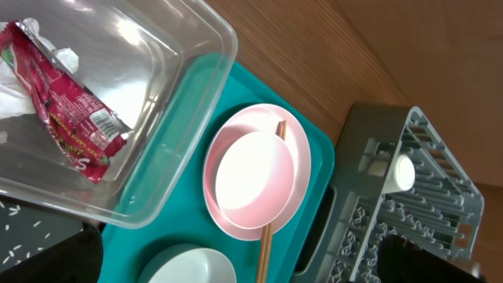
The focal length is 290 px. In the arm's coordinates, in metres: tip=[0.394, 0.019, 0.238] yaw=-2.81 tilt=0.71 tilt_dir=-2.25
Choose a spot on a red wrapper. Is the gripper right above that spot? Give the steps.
Red wrapper: pixel (83, 124)
Spot straight below the gripper: (104, 158)
Gap right in the picture: about -0.015 m
Gap up in the picture: about 0.033 m
Picture right, in the arm's axes = (cos(yaw), sin(yaw)) = (cos(-2.81), sin(-2.81)) = (-0.946, -0.326)
Picture up, in the arm's axes = (-sin(yaw), cos(yaw)) = (0.326, -0.946)
Move = gap right * picture right + gap up * picture up = -0.015 * (-0.946, -0.326) + 0.033 * (0.326, -0.946) = (0.025, -0.026) m
Goal = tip + move = (0.394, 0.019) + (0.025, -0.026) = (0.419, -0.007) m
Length of the move = sqrt(0.025^2 + (-0.026)^2) = 0.036 m
Lined up (within 0.02 m)? 0.036 >= 0.02, so no
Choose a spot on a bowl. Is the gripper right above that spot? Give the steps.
Bowl: pixel (255, 173)
Spot straight below the gripper: (104, 158)
Gap right in the picture: about 0.195 m
Gap up in the picture: about -0.039 m
Picture right, in the arm's axes = (cos(yaw), sin(yaw)) = (cos(-2.81), sin(-2.81)) = (-0.946, -0.326)
Picture up, in the arm's axes = (-sin(yaw), cos(yaw)) = (0.326, -0.946)
Move = gap right * picture right + gap up * picture up = 0.195 * (-0.946, -0.326) + (-0.039) * (0.326, -0.946) = (-0.197, -0.027) m
Goal = tip + move = (0.394, 0.019) + (-0.197, -0.027) = (0.197, -0.008) m
Length of the move = sqrt((-0.197)^2 + (-0.027)^2) = 0.199 m
Lined up (within 0.02 m)? 0.199 >= 0.02, so no
